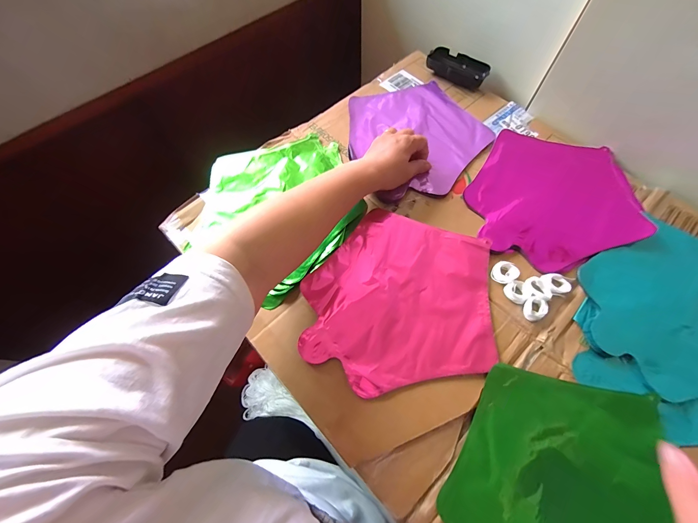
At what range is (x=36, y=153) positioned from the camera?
2.088ft

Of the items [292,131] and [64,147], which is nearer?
[292,131]

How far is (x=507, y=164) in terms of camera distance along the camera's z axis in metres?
0.464

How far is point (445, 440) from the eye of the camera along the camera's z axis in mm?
323

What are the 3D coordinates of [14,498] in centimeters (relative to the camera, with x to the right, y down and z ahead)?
(-13.3, 9.4, 11.9)

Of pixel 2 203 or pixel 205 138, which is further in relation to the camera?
pixel 205 138

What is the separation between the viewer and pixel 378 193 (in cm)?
44.7

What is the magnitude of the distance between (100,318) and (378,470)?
28.9 cm

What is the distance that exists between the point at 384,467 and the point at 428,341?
140mm

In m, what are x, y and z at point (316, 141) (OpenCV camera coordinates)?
(-0.053, -0.197, 0.496)

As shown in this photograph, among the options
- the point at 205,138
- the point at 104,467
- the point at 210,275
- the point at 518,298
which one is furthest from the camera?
the point at 205,138

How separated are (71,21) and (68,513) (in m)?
0.845

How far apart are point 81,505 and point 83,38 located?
2.887 feet

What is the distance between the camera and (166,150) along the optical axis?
0.890 meters

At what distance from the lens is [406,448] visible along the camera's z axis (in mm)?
320

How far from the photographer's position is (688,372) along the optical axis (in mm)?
339

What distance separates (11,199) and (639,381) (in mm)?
1167

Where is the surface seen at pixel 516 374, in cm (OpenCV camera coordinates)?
(19.0, 12.8, 34.3)

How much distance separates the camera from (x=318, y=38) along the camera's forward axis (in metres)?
0.767

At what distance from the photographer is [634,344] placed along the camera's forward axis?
0.344 meters

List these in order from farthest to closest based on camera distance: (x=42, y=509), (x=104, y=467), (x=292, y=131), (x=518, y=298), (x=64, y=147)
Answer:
(x=64, y=147) > (x=292, y=131) > (x=518, y=298) > (x=104, y=467) > (x=42, y=509)

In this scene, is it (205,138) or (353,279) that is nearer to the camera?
(353,279)

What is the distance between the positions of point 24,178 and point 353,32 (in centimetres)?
84.0
